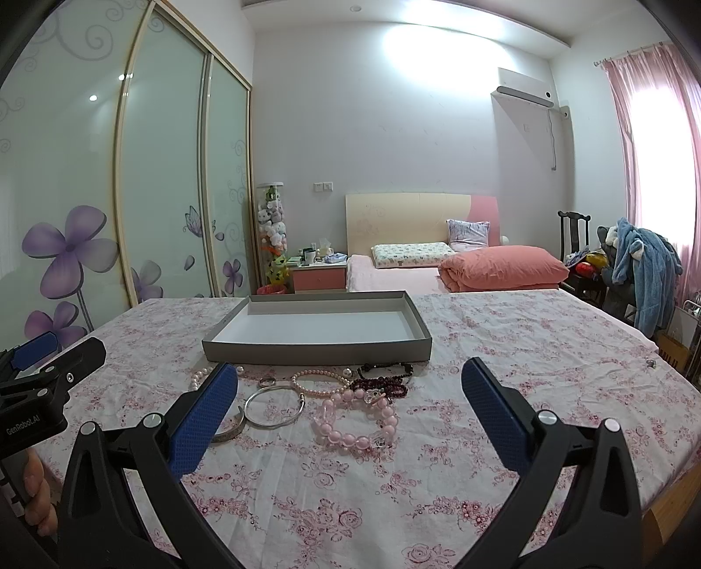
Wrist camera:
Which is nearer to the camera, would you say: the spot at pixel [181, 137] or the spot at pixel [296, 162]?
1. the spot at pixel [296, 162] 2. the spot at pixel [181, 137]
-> 2. the spot at pixel [181, 137]
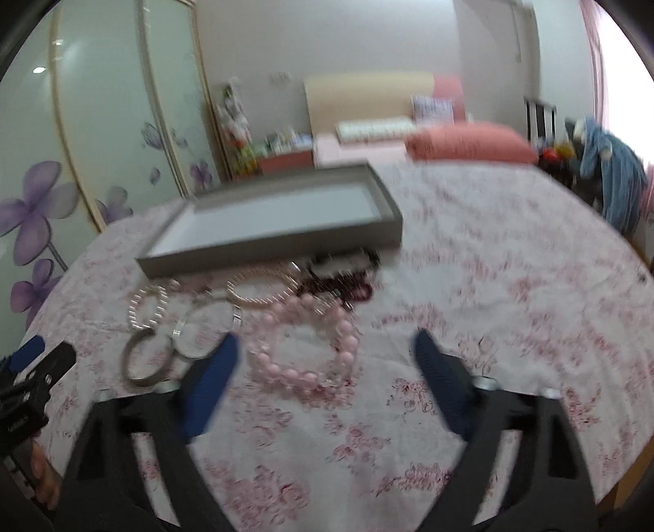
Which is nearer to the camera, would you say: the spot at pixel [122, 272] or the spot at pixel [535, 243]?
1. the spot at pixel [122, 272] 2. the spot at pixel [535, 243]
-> 2. the spot at pixel [535, 243]
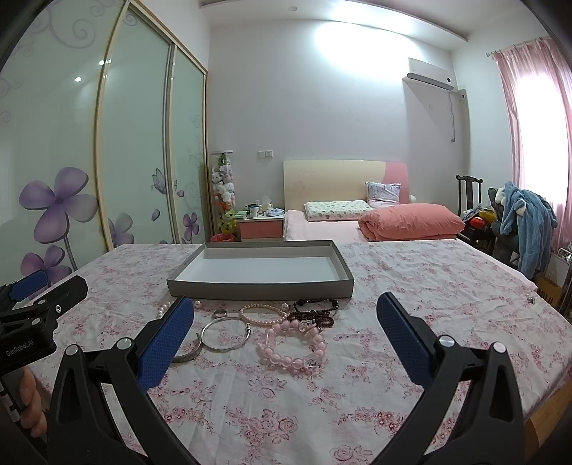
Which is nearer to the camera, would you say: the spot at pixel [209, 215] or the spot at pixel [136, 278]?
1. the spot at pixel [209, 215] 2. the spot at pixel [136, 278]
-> 2. the spot at pixel [136, 278]
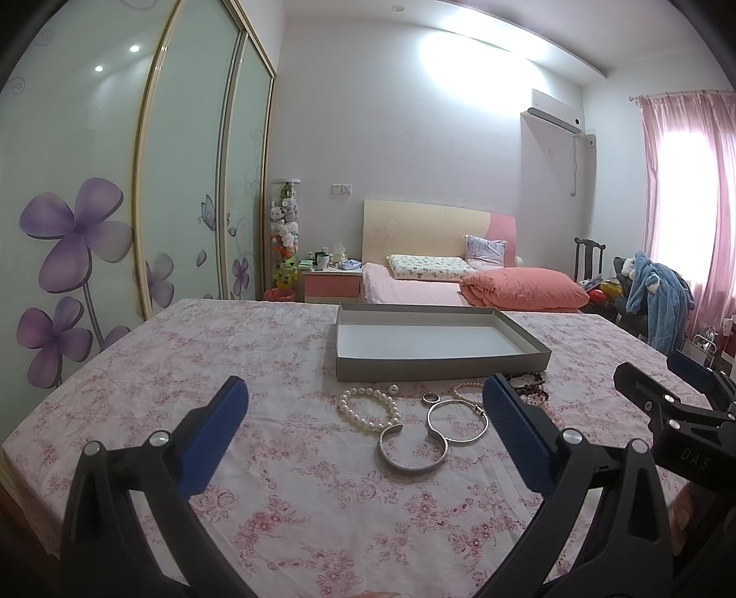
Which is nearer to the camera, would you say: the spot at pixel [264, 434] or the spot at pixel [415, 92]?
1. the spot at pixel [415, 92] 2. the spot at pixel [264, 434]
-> 2. the spot at pixel [264, 434]
